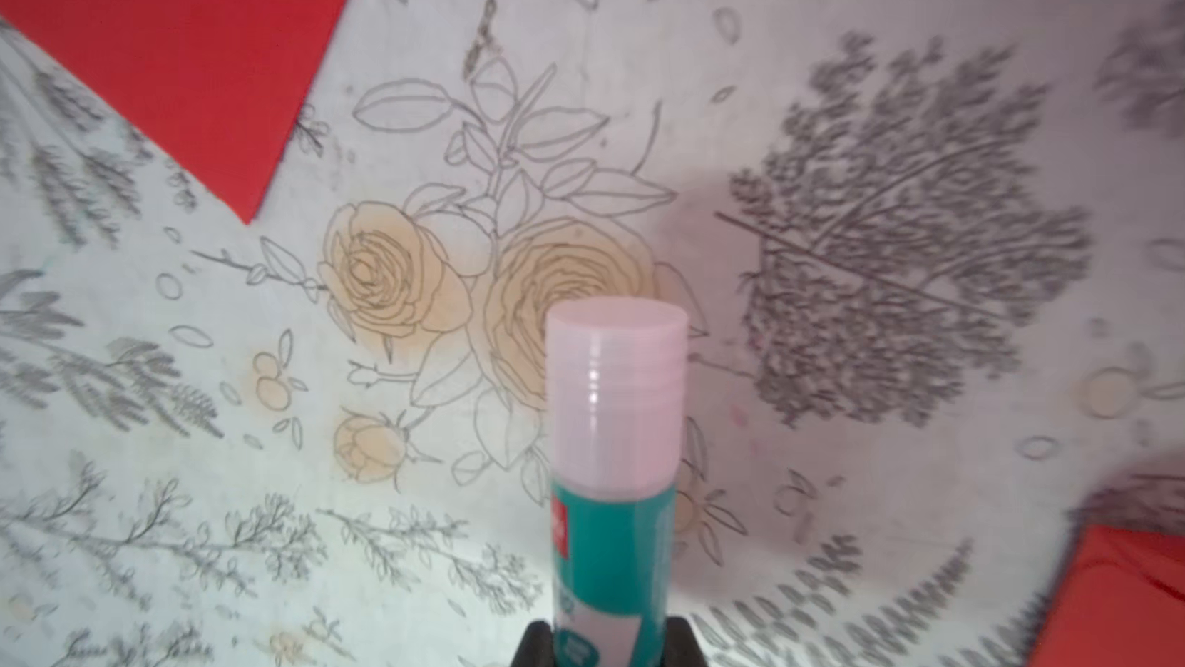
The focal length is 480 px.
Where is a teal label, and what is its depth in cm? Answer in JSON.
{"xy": [609, 605], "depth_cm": 7.5}
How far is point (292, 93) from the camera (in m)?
0.10
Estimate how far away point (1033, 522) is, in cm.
9.7
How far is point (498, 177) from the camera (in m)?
0.09
